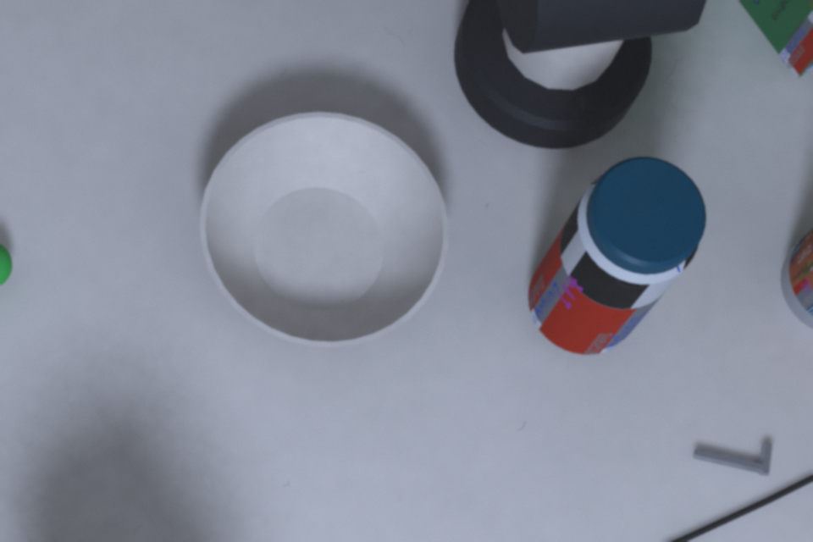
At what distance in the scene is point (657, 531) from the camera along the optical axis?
3.484 feet

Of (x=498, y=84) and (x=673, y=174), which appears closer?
(x=673, y=174)

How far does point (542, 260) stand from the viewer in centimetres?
106.9

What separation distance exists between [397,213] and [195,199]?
0.364 feet

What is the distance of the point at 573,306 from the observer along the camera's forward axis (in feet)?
3.361

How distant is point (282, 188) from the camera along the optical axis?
3.568 feet

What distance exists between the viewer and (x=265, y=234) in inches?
42.52

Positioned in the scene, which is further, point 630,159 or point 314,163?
point 314,163

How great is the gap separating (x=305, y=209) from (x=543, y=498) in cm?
20.3

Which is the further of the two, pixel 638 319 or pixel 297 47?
pixel 297 47

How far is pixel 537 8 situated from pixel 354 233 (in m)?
0.177

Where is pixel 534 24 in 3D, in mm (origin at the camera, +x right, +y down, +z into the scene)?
(64, -123, 993)

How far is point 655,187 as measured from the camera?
96.3cm

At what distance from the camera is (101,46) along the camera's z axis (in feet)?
3.630

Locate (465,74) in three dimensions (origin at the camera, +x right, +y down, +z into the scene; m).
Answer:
(0.033, -0.110, 1.109)

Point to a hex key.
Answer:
[738,461]

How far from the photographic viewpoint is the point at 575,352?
1080 mm

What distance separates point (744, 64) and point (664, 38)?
0.163 feet
